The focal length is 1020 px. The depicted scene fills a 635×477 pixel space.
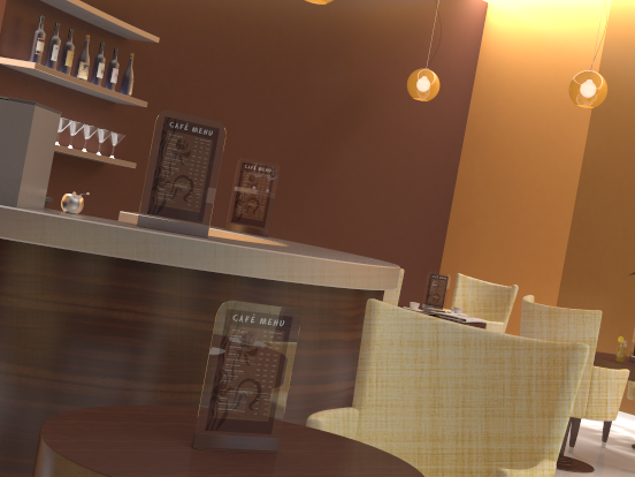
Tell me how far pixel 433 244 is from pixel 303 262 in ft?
22.3

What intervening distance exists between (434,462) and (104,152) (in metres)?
4.52

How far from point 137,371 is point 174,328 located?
181 mm

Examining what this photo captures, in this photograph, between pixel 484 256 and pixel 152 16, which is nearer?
pixel 152 16

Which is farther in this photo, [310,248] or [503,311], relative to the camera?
[503,311]

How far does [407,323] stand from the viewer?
325 centimetres

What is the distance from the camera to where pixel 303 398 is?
3.85m

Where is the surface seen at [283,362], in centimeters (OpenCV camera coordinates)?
(-8, 29, 239)

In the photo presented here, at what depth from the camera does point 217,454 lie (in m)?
2.28

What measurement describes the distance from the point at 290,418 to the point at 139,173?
4.06 m

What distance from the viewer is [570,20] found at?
9.62m

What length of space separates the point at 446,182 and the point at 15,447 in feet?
24.7

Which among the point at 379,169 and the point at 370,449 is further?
the point at 379,169

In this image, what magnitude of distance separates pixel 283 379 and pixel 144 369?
114 centimetres

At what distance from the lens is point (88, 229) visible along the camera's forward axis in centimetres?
328

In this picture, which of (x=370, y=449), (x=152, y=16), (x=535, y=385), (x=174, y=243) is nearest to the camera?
(x=370, y=449)

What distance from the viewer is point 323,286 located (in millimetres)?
3844

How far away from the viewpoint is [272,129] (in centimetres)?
867

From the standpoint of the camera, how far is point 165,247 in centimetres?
336

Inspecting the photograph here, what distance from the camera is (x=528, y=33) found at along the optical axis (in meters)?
9.98

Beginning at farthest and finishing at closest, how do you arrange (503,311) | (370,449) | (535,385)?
(503,311)
(535,385)
(370,449)

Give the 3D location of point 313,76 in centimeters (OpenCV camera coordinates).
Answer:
(-3, -141, 895)

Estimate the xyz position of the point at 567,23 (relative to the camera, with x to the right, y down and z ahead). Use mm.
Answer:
(2402, -2064, 9634)
